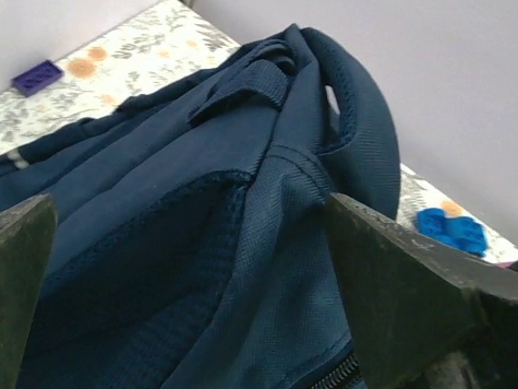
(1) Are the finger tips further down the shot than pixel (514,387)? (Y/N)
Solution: N
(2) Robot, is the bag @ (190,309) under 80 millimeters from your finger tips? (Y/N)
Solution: Y
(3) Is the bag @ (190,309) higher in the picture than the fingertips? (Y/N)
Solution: N
